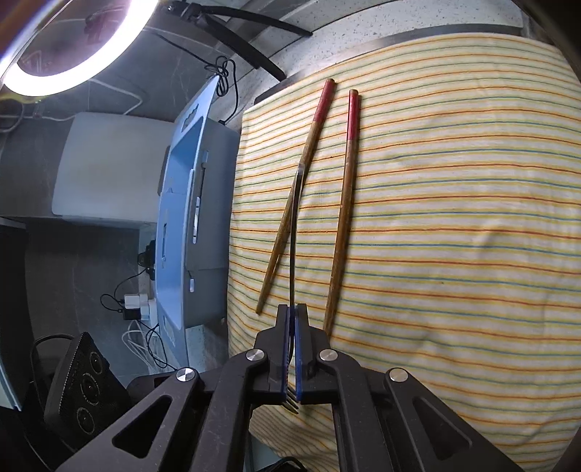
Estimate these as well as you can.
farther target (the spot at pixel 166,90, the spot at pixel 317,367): The spot at pixel 166,90.
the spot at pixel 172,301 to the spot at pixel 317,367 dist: 32.3 cm.
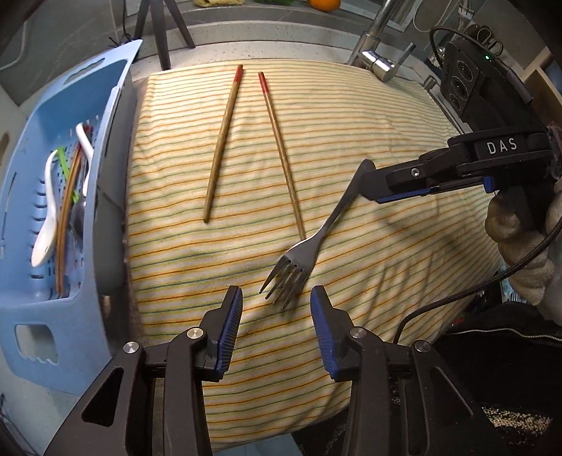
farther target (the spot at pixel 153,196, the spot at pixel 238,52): The spot at pixel 238,52.
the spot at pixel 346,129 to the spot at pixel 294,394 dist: 26.8 cm.
